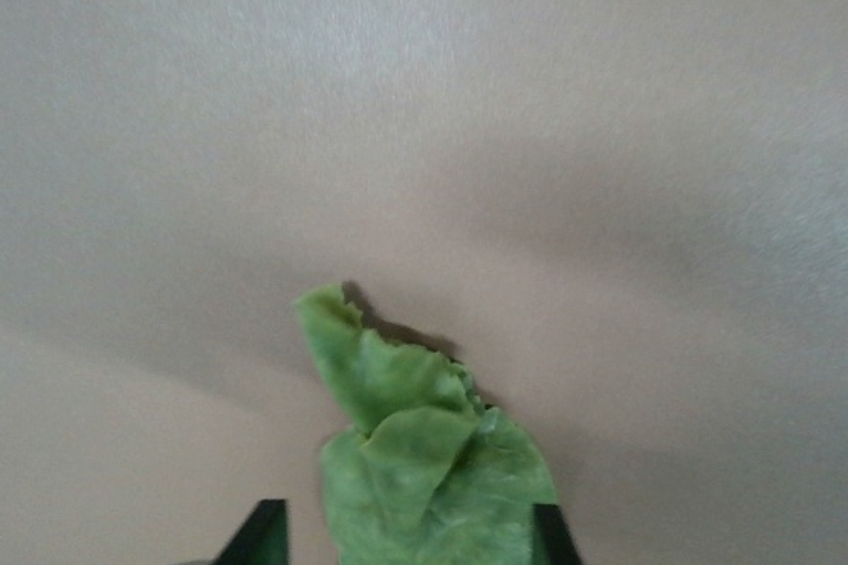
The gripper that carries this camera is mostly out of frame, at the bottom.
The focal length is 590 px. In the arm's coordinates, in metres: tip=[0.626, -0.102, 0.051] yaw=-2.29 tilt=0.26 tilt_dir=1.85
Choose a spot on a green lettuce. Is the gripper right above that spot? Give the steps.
Green lettuce: pixel (433, 480)
Where the gripper would land: (430, 477)
Error right in the image ~ 0.001 m
Error up in the image ~ -0.002 m
Image right, in the arm's axes = (cos(yaw), sin(yaw)) = (cos(-2.29), sin(-2.29)) = (-0.659, -0.752)
Image up, in the arm's axes = (-sin(yaw), cos(yaw)) = (0.752, -0.659)
Move = error right * image right + error up * image up = 0.001 * (-0.659, -0.752) + (-0.002) * (0.752, -0.659) = (-0.002, 0.001) m
New position = tip + move = (0.626, -0.102) + (-0.002, 0.001) = (0.624, -0.101) m
Length of the move = sqrt((-0.002)**2 + 0.001**2) = 0.002 m
Lined up (within 0.02 m)? 0.002 < 0.02, so yes
